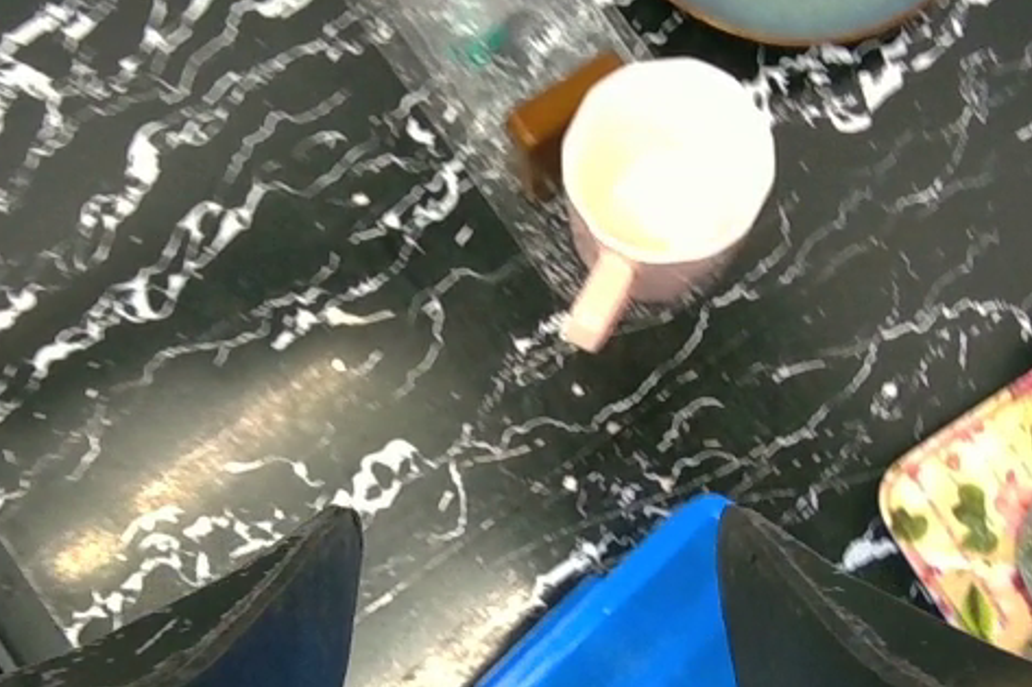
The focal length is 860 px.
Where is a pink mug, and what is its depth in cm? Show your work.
Location: (664, 175)
Opposite edges: (571, 205), (763, 203)
Apparent size = sqrt((763 - 571)**2 + (205 - 203)**2) = 192 px
True size ~ 7.6 cm
Depth = focal length * true size / apparent size = 860 * 7.6 / 192 = 34.0 cm
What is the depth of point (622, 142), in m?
0.34
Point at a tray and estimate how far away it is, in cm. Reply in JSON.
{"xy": [540, 25], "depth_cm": 41.8}
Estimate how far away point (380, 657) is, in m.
0.44
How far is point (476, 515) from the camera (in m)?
0.44
